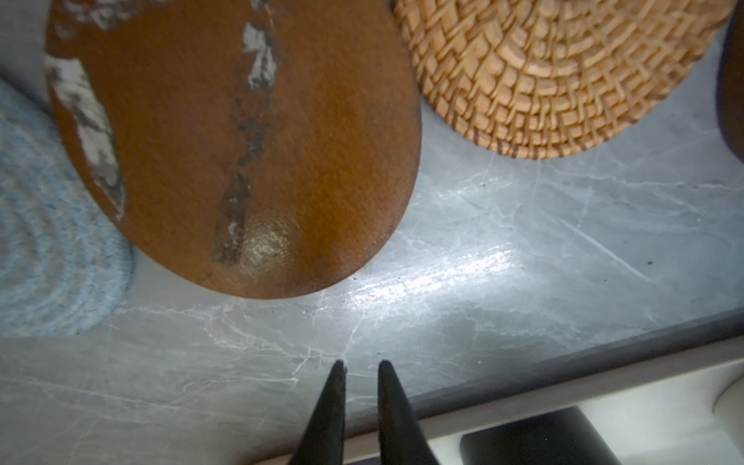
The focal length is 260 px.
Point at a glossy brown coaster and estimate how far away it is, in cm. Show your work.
Location: (238, 115)
Edges: (66, 148), (419, 148)
Span in pixels = 419 - 66 = 353 px
Physical span ≈ 10.8 cm
Depth = focal length × physical span / span in pixels = 260 × 10.8 / 353 = 8.0 cm
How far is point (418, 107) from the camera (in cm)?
8.1
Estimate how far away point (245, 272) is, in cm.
9.9
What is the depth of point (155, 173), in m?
0.083
